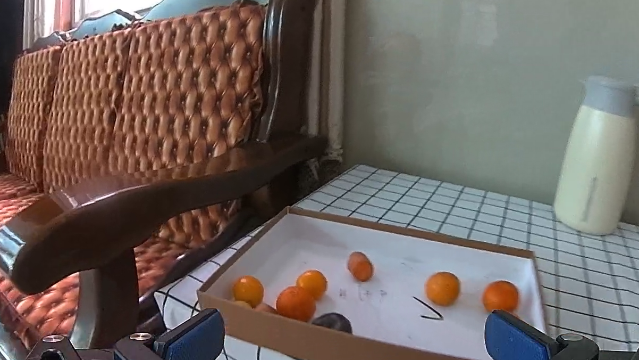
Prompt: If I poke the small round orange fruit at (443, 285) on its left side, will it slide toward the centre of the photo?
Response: no

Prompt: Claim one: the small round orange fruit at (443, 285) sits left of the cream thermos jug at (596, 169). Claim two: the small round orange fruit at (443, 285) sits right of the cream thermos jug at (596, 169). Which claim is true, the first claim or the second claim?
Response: the first claim

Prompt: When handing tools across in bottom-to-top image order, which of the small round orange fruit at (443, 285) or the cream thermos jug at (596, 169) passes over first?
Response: the small round orange fruit

